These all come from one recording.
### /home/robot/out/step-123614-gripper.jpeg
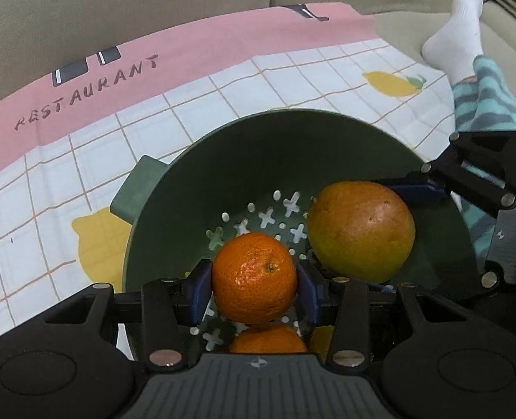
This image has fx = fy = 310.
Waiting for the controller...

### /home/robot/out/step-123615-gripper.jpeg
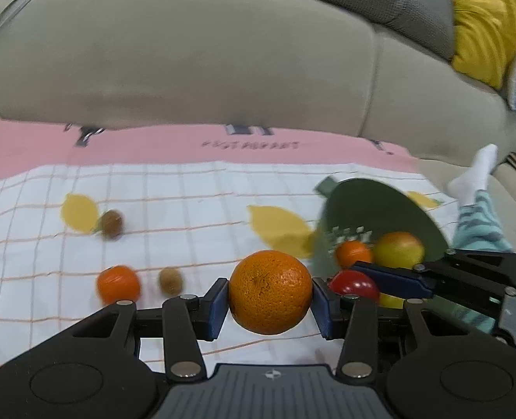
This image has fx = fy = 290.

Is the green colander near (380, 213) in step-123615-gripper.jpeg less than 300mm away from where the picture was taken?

no

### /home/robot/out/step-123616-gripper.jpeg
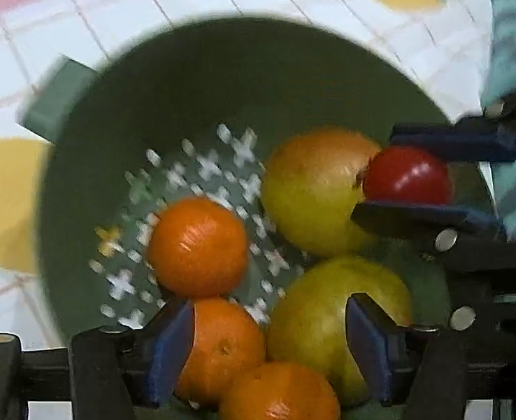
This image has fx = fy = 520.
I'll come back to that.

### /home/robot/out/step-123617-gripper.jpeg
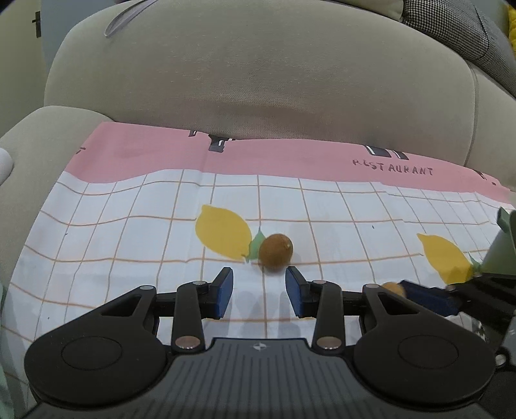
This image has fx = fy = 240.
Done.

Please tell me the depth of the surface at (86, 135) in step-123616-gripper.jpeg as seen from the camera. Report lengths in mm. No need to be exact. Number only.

192

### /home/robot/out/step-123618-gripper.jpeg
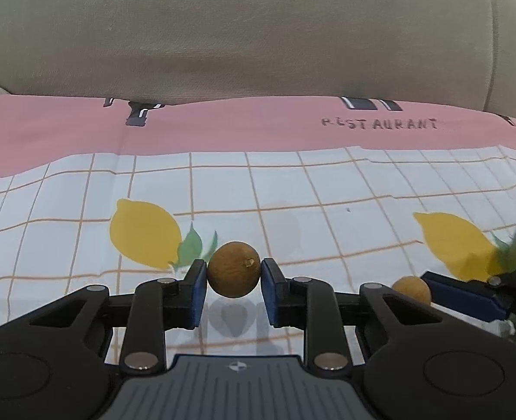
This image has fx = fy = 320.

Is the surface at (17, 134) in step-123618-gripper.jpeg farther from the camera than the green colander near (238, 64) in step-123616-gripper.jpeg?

yes

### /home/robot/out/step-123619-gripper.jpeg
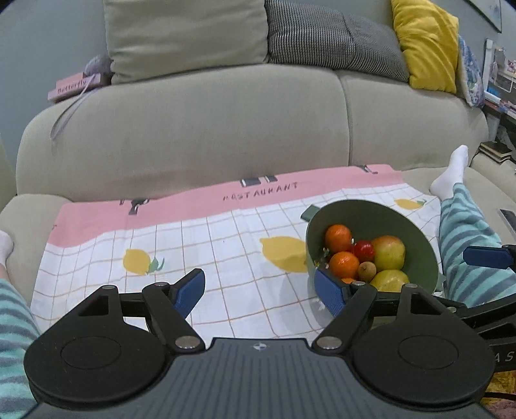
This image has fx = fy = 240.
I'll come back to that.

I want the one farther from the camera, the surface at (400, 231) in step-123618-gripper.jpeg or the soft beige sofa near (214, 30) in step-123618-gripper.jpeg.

soft beige sofa near (214, 30) in step-123618-gripper.jpeg

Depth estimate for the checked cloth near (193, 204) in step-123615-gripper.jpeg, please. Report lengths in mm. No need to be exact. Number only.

346

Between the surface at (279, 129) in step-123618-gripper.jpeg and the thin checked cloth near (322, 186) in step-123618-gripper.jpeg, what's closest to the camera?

thin checked cloth near (322, 186) in step-123618-gripper.jpeg

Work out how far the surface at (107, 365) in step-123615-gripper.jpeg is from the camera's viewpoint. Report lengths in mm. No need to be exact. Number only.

57

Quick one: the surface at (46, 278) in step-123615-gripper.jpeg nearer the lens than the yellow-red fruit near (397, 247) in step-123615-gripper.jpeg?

yes

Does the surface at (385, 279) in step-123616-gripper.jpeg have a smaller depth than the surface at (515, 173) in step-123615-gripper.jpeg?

yes

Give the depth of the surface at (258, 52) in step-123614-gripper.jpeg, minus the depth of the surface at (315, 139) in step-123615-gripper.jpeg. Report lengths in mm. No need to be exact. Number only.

-224

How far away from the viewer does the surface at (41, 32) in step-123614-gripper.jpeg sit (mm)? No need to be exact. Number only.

242

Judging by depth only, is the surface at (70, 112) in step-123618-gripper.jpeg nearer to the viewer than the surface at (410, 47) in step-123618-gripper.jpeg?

yes

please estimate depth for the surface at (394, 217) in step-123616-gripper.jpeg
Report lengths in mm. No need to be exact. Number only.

176

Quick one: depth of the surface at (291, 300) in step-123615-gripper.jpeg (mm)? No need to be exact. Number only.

122

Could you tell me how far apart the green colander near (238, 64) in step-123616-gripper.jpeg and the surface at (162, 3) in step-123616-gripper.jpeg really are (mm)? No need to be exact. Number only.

112

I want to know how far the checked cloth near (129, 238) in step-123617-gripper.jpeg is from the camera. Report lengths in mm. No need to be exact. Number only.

201

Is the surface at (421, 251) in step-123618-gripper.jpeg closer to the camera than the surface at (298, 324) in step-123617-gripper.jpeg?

no

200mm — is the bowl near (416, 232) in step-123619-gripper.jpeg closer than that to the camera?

no

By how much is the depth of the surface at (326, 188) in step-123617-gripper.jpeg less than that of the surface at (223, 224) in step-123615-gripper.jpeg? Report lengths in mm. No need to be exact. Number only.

62

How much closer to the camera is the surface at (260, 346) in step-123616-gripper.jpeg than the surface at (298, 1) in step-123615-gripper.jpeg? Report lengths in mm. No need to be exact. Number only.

245

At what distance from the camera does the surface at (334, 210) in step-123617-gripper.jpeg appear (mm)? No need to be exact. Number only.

245

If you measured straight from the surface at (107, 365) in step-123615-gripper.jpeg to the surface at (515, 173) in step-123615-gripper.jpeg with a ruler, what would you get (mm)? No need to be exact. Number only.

1298

